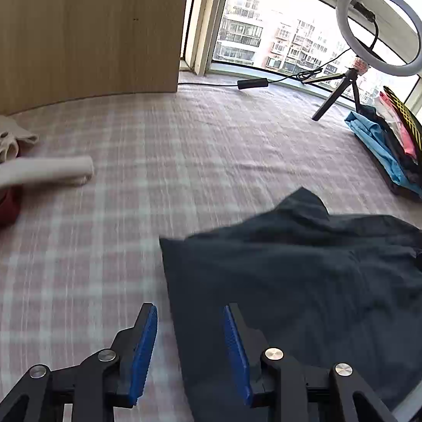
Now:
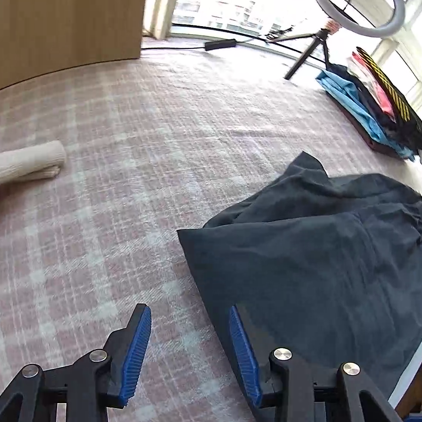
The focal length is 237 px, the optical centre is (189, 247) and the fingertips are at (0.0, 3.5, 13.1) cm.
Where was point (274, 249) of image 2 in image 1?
[242, 266]
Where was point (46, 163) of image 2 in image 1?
[77, 173]
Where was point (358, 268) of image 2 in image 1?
[342, 303]
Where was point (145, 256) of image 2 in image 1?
[135, 256]
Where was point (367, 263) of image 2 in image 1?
[355, 300]
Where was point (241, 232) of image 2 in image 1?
[214, 247]
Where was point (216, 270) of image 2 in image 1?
[183, 274]
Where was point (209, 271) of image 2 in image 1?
[180, 275]
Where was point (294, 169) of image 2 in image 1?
[286, 201]
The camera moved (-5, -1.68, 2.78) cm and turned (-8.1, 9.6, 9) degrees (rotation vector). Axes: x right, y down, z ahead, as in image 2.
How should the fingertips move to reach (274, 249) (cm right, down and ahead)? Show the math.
Same point in image 1: (242, 266)
Lens distortion: small
Corrected for the turn = (242, 266) rotated by (8.1, -9.6, -9) degrees = (201, 227)
Shift in x = 201 - 274 = -73 px
Pixels from centre = 201 - 189 = 12 px
Depth = (focal length * move right - pixels from centre * move ahead) / shift = (237 * (-5) - 12 * 2.78) / (-73) = (-1185 - 33.36) / (-73) = -1218.36 / (-73) = 16.7 cm
Right of the camera ≈ 6.2 cm
Down from the camera ≈ 0.1 cm
Offset = (right, down, depth) - fingertips = (6.2, 0.1, 16.7) - (0.0, 3.5, 13.1) = (6.2, -3.4, 3.6) cm
Between the fingers? no
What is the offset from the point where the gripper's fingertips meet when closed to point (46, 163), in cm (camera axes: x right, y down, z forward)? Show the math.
Same point in image 1: (77, 173)
Lens distortion: too large to triangulate
Depth by eye ≈ 16.5 cm
Right of the camera ≈ -12.1 cm
Down from the camera ≈ -7.1 cm
Offset = (right, down, depth) - fingertips = (-12.1, -7.1, 16.5) - (0.0, 3.5, 13.1) = (-12.1, -10.6, 3.4) cm
Between the fingers? no
